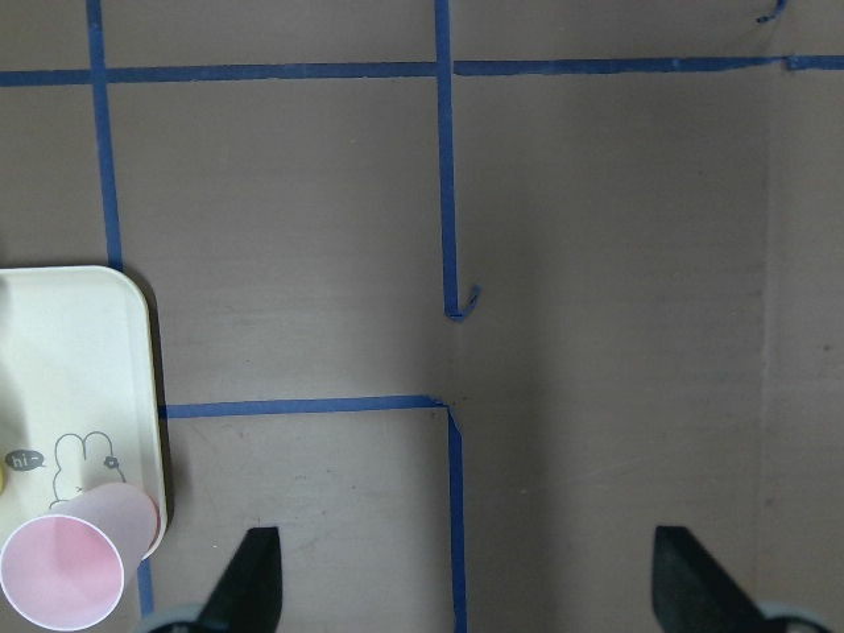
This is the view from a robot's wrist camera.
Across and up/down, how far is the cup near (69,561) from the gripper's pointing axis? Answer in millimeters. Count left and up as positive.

[+266, -144]

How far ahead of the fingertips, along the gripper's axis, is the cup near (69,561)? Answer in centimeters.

25.4

